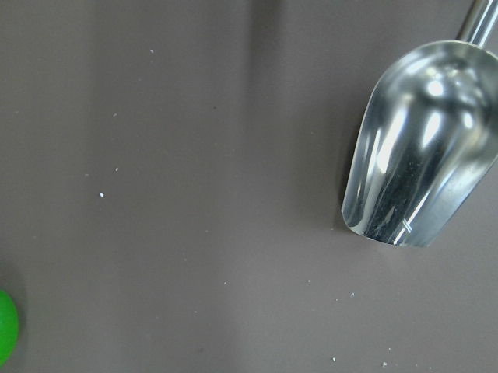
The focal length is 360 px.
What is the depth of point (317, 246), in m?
0.284
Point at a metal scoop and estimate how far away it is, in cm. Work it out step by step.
Pixel: (420, 148)
Endpoints: (404, 245), (453, 40)
Size in the image = √((453 - 404)² + (245 - 40)²) = 211 px
Real size ≈ 14.2 cm
Depth = focal length × real size / size in the image = 360 × 14.2 / 211 = 24.2 cm
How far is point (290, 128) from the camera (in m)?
0.278
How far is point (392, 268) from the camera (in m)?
0.284
